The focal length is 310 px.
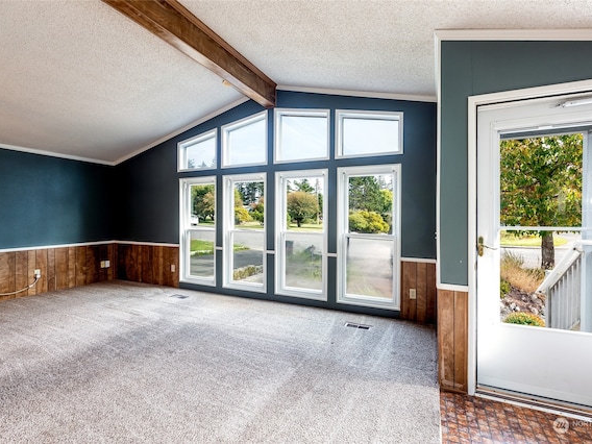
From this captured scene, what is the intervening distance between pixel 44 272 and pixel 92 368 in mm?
3619

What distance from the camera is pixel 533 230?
7.35ft

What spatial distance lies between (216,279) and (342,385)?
10.8ft

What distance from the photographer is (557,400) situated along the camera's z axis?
213 cm

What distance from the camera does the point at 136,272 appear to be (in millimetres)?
6070

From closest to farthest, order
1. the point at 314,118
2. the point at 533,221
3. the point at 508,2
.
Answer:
1. the point at 508,2
2. the point at 533,221
3. the point at 314,118

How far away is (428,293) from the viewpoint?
147 inches

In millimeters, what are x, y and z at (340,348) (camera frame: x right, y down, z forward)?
(431, 1230, 3022)

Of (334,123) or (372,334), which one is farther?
(334,123)

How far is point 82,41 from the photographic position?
285 centimetres

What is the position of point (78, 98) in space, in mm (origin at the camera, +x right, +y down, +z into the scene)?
(-2650, -1507, 3806)

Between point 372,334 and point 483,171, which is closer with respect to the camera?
point 483,171

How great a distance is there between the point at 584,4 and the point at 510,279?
1.78 meters

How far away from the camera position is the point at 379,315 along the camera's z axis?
3.98 m

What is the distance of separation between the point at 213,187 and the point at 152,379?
134 inches

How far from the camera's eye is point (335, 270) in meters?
4.25

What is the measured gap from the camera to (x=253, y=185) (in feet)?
16.1

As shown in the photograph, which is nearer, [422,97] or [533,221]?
[533,221]

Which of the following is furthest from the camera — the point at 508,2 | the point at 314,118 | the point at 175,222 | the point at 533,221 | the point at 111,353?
the point at 175,222

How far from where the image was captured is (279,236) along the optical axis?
467 centimetres

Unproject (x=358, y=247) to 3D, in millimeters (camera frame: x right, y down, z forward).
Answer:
(834, 342, 4177)

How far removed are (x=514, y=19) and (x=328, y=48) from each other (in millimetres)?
1438

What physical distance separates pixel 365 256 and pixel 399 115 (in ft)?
6.07
